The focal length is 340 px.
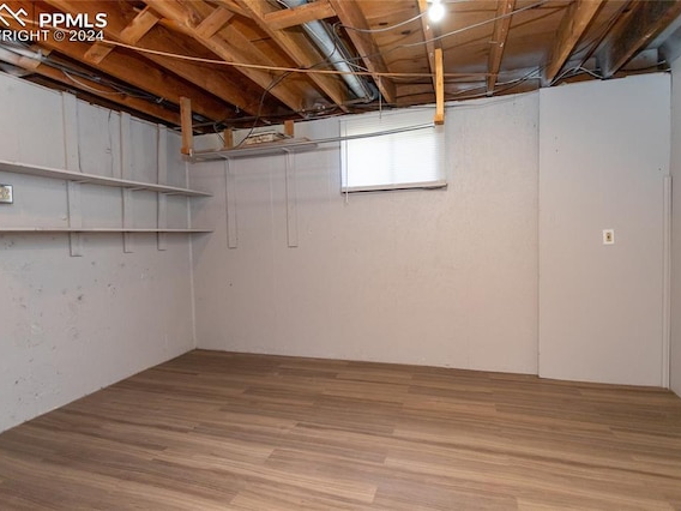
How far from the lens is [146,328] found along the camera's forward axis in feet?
11.2

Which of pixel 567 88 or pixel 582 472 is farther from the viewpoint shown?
pixel 567 88

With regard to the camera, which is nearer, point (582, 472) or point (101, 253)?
point (582, 472)

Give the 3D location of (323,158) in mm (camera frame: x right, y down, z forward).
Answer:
(-173, -969, 3449)

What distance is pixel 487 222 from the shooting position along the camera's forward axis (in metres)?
3.03

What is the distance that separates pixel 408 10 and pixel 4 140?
9.27 feet

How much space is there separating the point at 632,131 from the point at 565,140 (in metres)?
0.44

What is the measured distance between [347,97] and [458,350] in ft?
8.44

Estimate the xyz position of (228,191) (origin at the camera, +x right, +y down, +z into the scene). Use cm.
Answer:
(-124, -71, 379)

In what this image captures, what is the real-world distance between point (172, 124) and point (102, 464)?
324 centimetres

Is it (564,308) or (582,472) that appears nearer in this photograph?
(582,472)

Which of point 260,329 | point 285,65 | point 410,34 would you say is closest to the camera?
point 410,34

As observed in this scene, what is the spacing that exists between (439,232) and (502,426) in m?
1.62

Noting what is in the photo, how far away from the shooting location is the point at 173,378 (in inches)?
124

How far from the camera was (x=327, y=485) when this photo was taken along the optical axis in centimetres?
173

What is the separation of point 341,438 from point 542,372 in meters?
1.86

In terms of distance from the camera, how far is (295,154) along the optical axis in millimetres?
3529

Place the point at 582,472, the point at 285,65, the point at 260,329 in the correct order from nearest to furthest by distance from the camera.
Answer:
the point at 582,472 < the point at 285,65 < the point at 260,329

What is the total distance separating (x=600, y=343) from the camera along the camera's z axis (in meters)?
2.74

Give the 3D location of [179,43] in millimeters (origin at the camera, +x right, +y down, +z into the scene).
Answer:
(-1184, -1556, 2527)

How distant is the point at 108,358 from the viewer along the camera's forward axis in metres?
3.03

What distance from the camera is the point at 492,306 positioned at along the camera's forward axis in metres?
3.05

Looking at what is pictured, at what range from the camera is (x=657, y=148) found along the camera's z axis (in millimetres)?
2546
